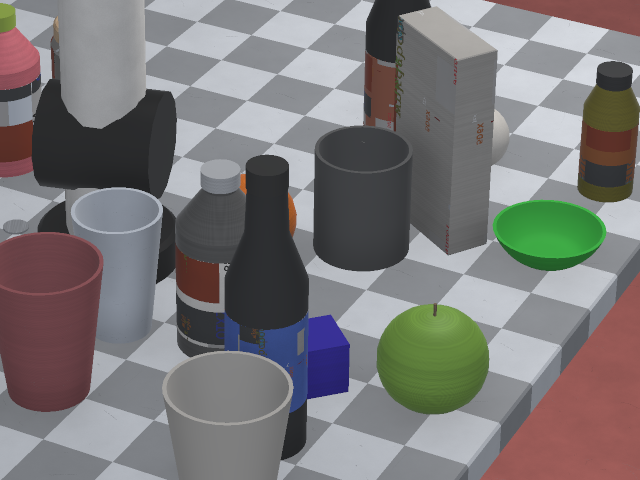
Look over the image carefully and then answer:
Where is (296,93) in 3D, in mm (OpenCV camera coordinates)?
(-22, -134, 2349)

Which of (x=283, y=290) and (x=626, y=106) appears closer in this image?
(x=283, y=290)

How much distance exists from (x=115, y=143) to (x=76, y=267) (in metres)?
0.121

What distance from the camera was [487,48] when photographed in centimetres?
203.3

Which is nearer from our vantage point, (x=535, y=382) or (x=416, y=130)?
(x=535, y=382)

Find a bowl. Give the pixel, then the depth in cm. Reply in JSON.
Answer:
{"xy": [549, 233], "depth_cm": 213.1}

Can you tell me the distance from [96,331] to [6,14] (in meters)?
0.322

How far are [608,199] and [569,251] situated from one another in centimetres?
9.6

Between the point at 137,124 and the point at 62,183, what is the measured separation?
0.276 feet

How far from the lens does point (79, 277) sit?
1921 mm

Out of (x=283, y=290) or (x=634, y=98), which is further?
(x=634, y=98)

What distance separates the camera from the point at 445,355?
186.9 cm

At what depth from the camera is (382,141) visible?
6.913 ft

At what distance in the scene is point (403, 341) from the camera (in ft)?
6.163

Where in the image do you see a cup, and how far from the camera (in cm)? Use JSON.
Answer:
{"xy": [48, 318], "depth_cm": 185.6}

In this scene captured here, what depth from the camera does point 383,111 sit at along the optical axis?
2180 mm

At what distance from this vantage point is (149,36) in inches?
96.17

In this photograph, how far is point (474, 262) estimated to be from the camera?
82.75 inches

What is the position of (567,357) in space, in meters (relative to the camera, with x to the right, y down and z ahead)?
(0.195, 0.093, 2.019)
